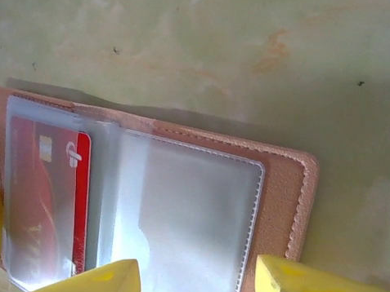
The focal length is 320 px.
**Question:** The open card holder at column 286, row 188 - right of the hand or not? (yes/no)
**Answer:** yes

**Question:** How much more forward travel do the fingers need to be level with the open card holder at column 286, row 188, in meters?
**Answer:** Approximately 0.018m.

